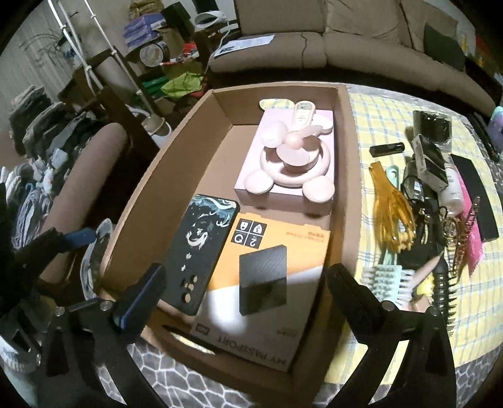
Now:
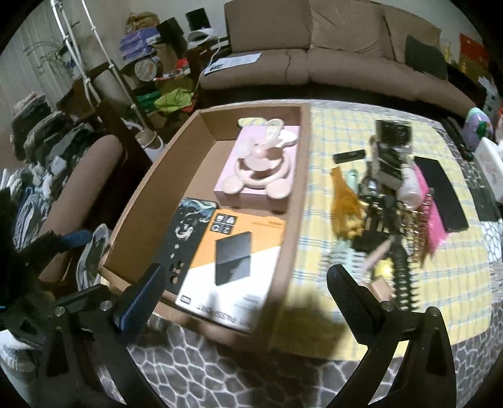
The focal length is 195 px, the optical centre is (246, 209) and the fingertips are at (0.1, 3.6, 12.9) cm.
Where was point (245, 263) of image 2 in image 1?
[280, 287]
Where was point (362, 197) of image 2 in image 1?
[408, 201]
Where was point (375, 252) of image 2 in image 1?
[422, 269]
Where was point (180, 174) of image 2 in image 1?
[191, 165]
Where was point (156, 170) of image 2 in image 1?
[163, 158]
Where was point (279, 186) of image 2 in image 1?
[320, 185]
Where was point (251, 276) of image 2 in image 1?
[286, 304]
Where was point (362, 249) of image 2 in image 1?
[410, 266]
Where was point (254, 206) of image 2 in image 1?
[285, 208]
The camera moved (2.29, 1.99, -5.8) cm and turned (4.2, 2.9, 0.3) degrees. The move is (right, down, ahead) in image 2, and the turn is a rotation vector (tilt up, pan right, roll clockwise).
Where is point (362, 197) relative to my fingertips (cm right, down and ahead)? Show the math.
In image 1: (408, 201)
Lens distortion: too large to triangulate
Estimated depth ≈ 25.9 cm
Right of the camera ≈ 17.8 cm
Down from the camera ≈ -1.8 cm
Offset = (right, down, depth) − fingertips = (17.8, -1.8, 25.9) − (0.1, 3.6, 12.9) = (17.7, -5.4, 13.0) cm
Between the fingers? no
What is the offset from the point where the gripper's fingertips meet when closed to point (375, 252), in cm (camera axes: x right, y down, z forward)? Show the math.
In image 1: (422, 269)
Lens distortion: too large to triangulate
Estimated depth ≈ 19.5 cm
Right of the camera ≈ 15.6 cm
Down from the camera ≈ 5.3 cm
Offset = (right, down, depth) − fingertips = (15.6, 5.3, 19.5) − (0.1, 3.6, 12.9) = (15.5, 1.7, 6.6) cm
Between the fingers? no
